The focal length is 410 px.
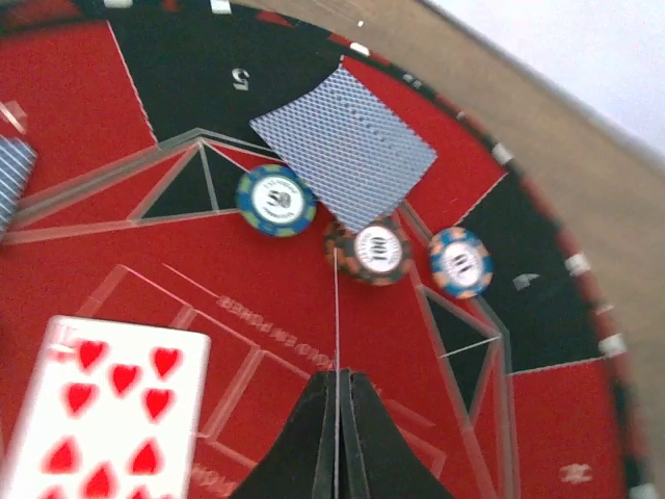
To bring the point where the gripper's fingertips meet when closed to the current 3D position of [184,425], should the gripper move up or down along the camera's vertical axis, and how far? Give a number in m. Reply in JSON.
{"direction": "down", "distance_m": 0.042}

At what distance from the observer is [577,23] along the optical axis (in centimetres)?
31.6

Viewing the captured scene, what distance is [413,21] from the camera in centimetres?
31.3

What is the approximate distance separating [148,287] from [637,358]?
0.319 metres

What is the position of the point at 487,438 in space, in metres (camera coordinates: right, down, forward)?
(0.087, 0.104, 0.221)

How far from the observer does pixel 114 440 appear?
0.163 m

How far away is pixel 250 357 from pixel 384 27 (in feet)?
0.831

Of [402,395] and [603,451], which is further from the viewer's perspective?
[603,451]

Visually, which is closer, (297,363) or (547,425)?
(297,363)

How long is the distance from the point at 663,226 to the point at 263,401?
360 millimetres

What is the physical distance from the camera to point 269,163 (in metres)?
0.228

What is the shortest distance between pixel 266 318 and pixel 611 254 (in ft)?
0.885

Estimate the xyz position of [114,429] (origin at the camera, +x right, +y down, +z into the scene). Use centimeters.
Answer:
(-8.8, 7.4, 16.4)

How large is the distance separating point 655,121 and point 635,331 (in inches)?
7.97

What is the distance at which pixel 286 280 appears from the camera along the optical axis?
0.689 feet

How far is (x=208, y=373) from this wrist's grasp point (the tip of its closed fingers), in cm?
10.8

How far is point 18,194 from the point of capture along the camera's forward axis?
0.575 feet

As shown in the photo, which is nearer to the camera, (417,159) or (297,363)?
(297,363)

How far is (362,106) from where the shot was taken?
0.838 ft

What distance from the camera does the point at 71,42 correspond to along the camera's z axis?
210mm

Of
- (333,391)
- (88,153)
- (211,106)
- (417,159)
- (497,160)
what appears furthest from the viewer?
(497,160)

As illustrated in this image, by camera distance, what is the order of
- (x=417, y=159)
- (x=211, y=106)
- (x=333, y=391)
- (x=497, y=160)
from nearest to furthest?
(x=333, y=391)
(x=211, y=106)
(x=417, y=159)
(x=497, y=160)

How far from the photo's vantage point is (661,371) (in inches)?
11.22

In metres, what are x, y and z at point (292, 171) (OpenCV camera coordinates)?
(-0.021, -0.043, 0.220)

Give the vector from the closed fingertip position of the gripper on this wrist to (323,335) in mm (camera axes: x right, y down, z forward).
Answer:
(-5, 9, 112)

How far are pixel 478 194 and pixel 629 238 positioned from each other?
147 millimetres

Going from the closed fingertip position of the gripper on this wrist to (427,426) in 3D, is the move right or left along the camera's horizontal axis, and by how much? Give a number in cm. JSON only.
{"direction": "right", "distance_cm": 4.9}
